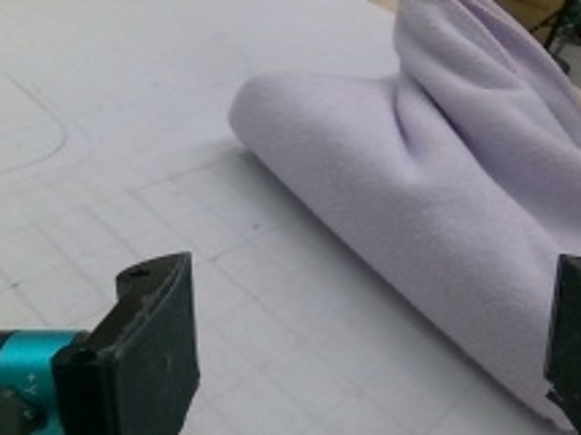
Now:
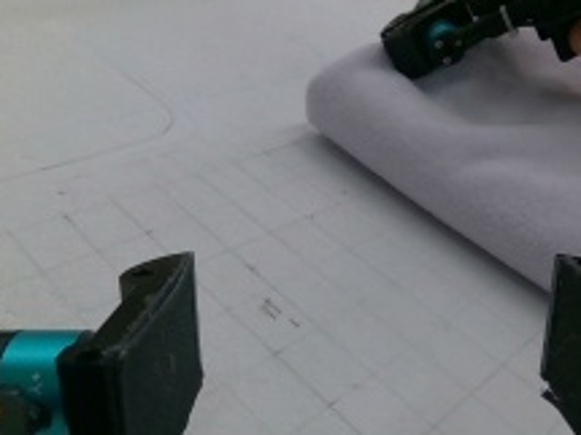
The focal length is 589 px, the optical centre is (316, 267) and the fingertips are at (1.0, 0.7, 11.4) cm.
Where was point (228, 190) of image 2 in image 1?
[120, 227]
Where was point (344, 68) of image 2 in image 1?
[278, 75]
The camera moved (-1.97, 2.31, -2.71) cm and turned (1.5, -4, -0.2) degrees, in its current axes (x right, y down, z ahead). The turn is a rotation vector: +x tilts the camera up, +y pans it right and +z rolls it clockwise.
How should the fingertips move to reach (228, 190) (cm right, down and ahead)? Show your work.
In image 1: (120, 227)
Lens distortion: small
With the camera's turn undone = (120, 227) rotated by (-1.5, 4, 0.2) degrees = (165, 243)
Parallax in x = 165 - 228 = -63 px
Pixels from centre = 165 - 316 = -151 px
Depth = (focal length × move right - pixels from centre × move ahead) / parallax = (589 × (-1.97) - (-151) × (-2.71)) / (-63) = (-1160.33 - 409.21) / (-63) = -1569.54 / (-63) = 24.9 cm
Right of the camera = (x - centre x) × depth / focal length = (228 - 316) × 24.9 / 589 = -3.7 cm
Down from the camera = (y - centre y) × depth / focal length = (190 - 267) × 24.9 / 589 = -3.3 cm
Offset = (right, down, depth) - fingertips = (-3.7, -3.3, 24.9) - (1.0, 0.7, 11.4) = (-4.7, -4.0, 13.5) cm
Between the fingers? no
